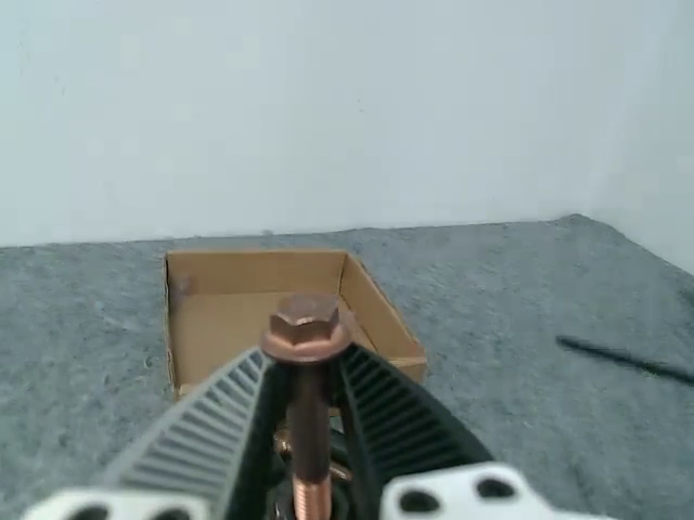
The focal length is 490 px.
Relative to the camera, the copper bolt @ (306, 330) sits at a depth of 10.8 centimeters.
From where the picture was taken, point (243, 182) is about 48.9 centimeters away.
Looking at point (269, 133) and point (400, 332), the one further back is point (269, 133).
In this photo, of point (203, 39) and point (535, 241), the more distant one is point (535, 241).
